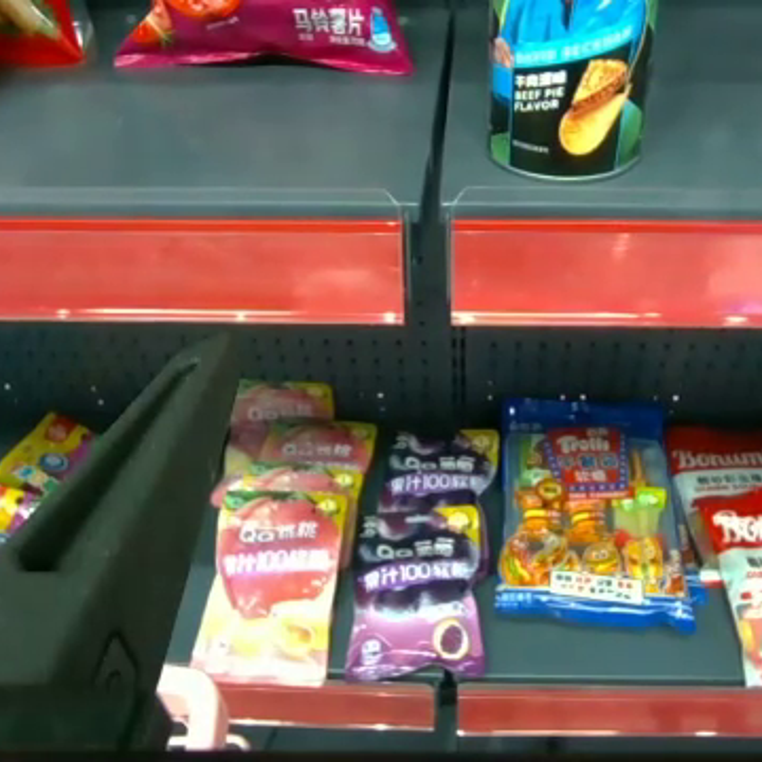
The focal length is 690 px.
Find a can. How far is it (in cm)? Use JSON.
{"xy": [570, 45], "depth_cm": 24.1}
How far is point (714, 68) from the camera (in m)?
0.365
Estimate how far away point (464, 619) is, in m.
0.557
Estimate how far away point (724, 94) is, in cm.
33.7
